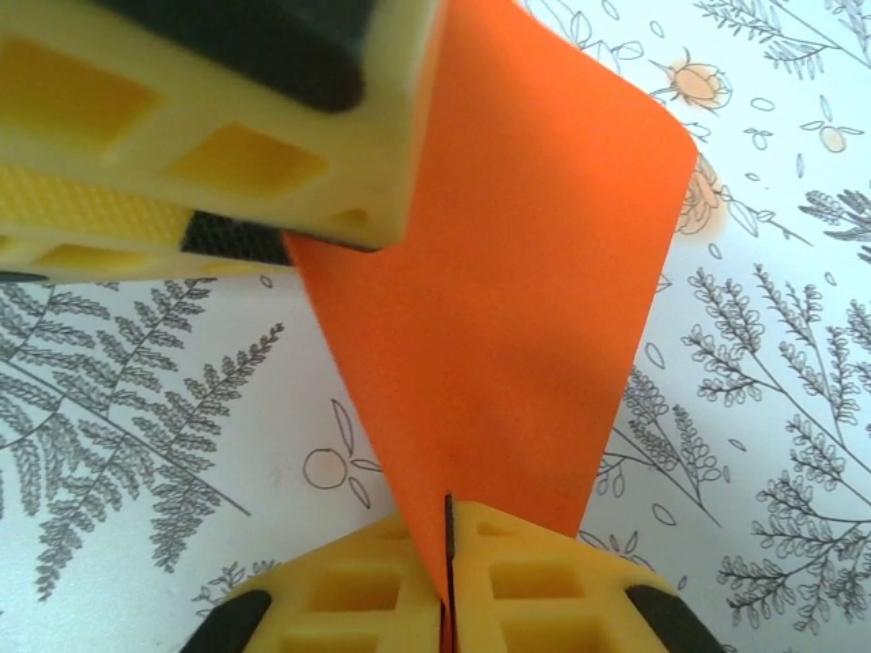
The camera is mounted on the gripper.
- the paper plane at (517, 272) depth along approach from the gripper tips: 47 millimeters
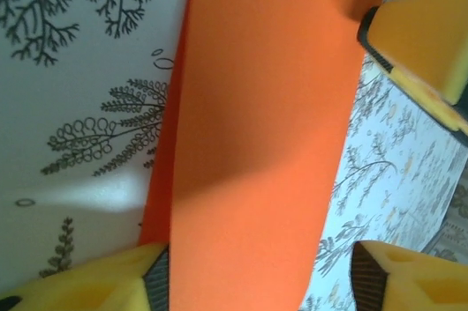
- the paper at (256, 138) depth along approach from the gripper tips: 30 millimeters
